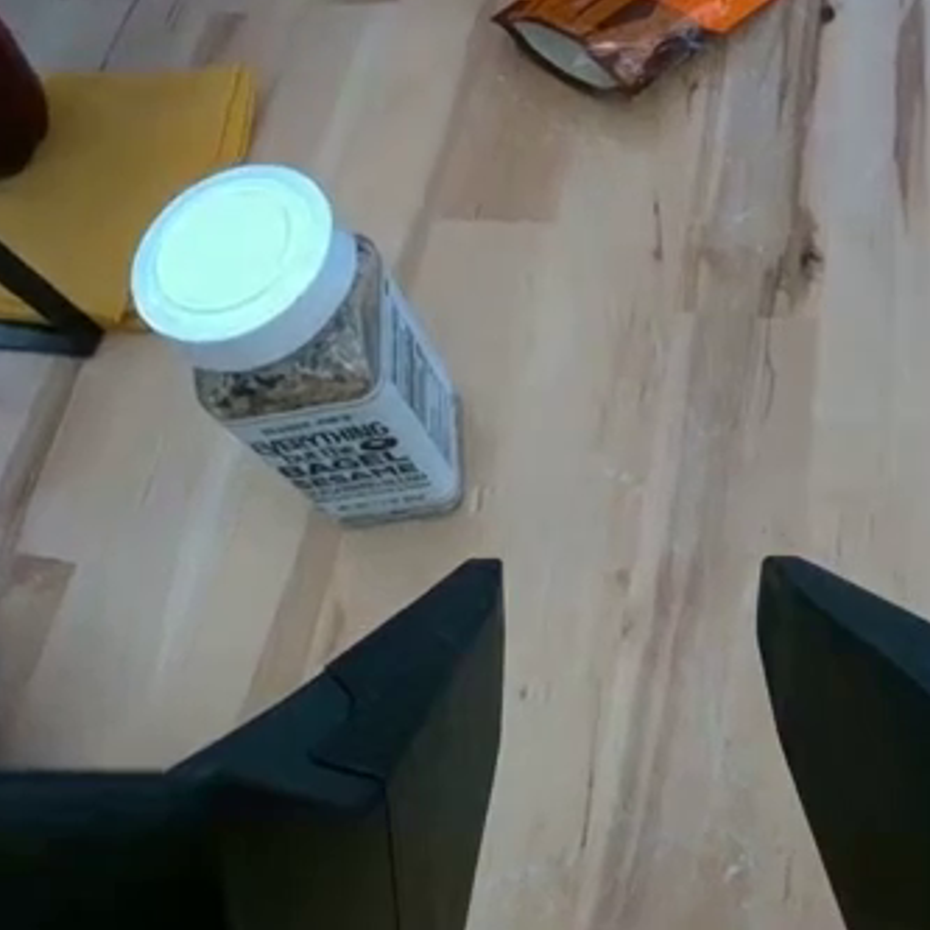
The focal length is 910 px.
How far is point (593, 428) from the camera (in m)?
0.272
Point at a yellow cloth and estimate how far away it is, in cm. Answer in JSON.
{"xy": [143, 129], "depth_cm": 35.8}
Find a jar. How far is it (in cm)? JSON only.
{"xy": [269, 291], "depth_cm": 17.9}
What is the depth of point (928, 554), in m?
0.237
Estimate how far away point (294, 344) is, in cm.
18.5
